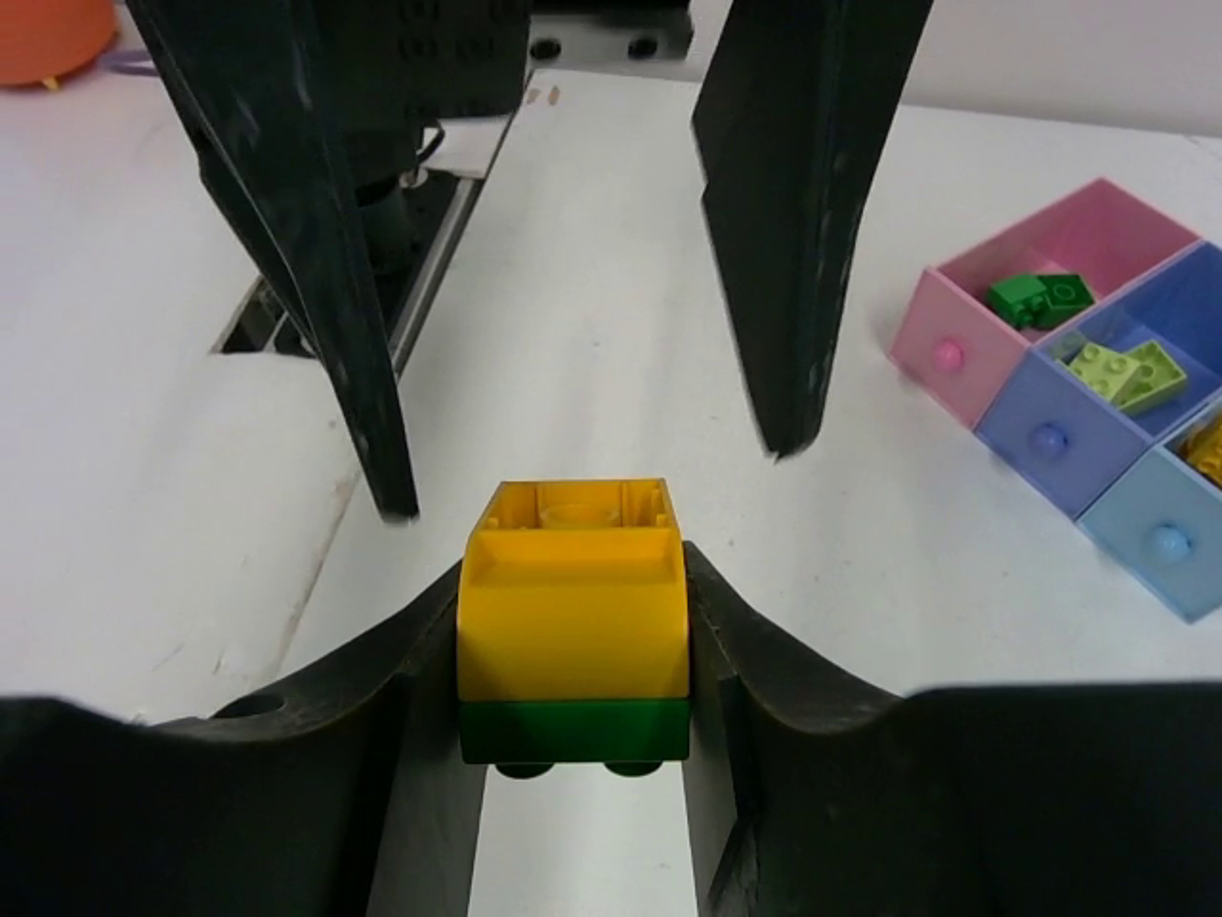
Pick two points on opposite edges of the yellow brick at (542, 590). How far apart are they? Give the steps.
Real size ≈ 3.1 cm
Opposite edges: (461, 592), (684, 588)
Apparent size = √((684 − 461)² + (592 − 588)²) = 223 px
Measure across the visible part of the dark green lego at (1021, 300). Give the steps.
Real size ≈ 3.1 cm
Opposite edges: (1000, 281), (1037, 314)
Apparent size = √((1037 − 1000)² + (314 − 281)²) = 50 px
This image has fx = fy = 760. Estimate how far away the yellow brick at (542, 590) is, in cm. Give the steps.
Distance from the camera = focal length × real size ÷ apparent size = 760 × 3.1 ÷ 223 = 10.6 cm
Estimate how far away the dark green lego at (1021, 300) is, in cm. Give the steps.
Distance from the camera = focal length × real size ÷ apparent size = 760 × 3.1 ÷ 50 = 47.1 cm
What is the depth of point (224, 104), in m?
0.088
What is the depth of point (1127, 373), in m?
0.429
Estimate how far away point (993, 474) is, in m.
0.439
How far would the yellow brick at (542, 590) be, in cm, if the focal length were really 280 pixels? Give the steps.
Distance from the camera = focal length × real size ÷ apparent size = 280 × 3.1 ÷ 223 = 3.9 cm
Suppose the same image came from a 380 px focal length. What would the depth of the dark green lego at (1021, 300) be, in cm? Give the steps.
Distance from the camera = focal length × real size ÷ apparent size = 380 × 3.1 ÷ 50 = 23.6 cm
